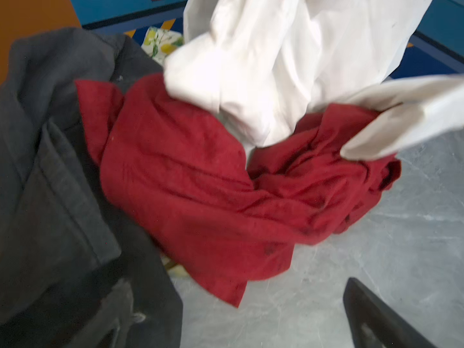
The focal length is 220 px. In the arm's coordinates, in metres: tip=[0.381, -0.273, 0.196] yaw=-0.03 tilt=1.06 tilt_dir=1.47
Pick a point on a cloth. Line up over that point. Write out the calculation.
Cloth: at (226, 217)
Spot straight below the gripper: (219, 312)
Error right in the image ≈ -0.003 m
Error up in the image ≈ 0.057 m
Image right, in the arm's axes = (cos(yaw), sin(yaw)) = (cos(-0.03), sin(-0.03)) = (1.000, -0.030)
Image up, in the arm's axes = (-sin(yaw), cos(yaw)) = (0.030, 1.000)
Move = error right × image right + error up × image up = -0.003 × (1.000, -0.030) + 0.057 × (0.030, 1.000) = (-0.001, 0.057) m
Target = tip + move = (0.381, -0.273) + (-0.001, 0.057) = (0.380, -0.216) m
Length of the move = √((-0.001)² + 0.057²) = 0.057 m
Lined up before the move (within 0.02 m)? 0.057 ≥ 0.02, so no
